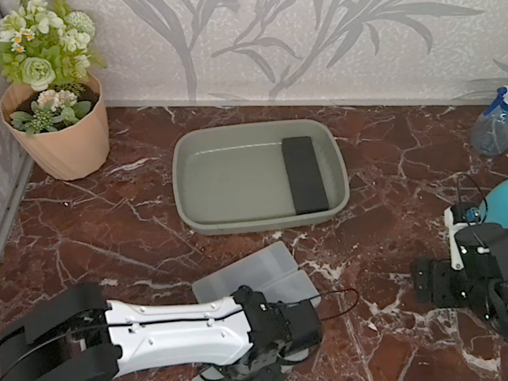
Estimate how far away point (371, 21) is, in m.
1.10
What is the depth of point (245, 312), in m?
0.59
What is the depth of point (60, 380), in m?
0.43
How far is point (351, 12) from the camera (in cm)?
108.9
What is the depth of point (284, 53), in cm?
116.4
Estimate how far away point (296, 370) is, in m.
0.84
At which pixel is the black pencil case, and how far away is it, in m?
(303, 172), 1.093 m
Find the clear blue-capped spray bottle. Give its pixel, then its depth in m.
(492, 133), 1.164 m
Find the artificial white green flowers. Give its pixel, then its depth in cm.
(43, 50), 92.4 cm
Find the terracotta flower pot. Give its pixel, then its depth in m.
(70, 152), 0.979 m
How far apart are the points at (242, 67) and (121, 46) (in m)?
0.29
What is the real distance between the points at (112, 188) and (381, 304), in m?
0.60
